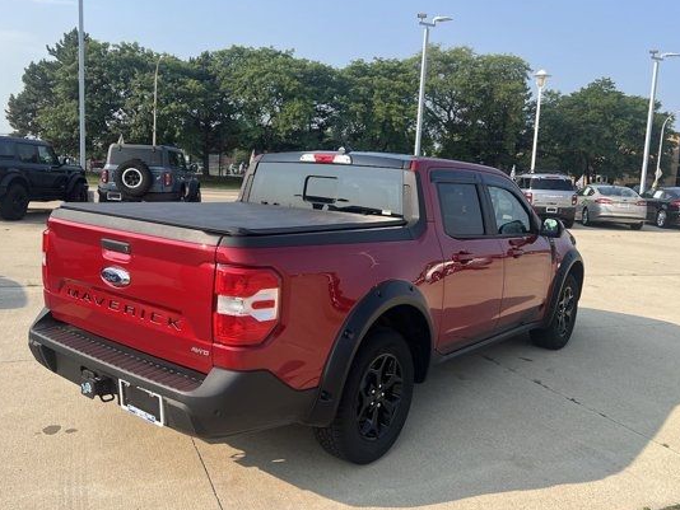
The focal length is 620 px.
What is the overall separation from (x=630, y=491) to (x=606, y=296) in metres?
6.14

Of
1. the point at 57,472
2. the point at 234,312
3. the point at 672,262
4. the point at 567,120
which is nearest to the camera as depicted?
the point at 234,312

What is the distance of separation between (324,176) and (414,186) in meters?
0.78

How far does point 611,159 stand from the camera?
61746 millimetres

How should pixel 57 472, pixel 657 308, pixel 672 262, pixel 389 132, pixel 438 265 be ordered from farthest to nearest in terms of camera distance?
pixel 389 132, pixel 672 262, pixel 657 308, pixel 438 265, pixel 57 472

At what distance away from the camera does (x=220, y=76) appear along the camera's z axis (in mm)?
47840

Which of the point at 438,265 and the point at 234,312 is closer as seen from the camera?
the point at 234,312

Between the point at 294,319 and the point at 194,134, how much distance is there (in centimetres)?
4515

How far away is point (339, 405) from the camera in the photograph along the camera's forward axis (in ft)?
10.8

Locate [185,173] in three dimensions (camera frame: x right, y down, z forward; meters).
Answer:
(-4.18, -2.20, 16.51)

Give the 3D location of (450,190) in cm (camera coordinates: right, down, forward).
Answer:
(78, -46, 438)

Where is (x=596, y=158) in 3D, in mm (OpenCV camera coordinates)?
(25577, -9660, 62422)

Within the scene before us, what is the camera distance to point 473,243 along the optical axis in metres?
4.43

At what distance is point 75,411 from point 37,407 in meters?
0.26

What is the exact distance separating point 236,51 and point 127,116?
408 inches

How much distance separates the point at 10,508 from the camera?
9.49 feet

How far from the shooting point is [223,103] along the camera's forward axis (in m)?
47.1

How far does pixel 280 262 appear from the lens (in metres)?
2.81

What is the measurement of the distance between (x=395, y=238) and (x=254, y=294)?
3.91 feet

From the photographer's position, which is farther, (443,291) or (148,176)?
(148,176)

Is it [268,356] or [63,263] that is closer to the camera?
[268,356]

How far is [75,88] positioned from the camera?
1806 inches

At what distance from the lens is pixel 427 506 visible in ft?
10.4
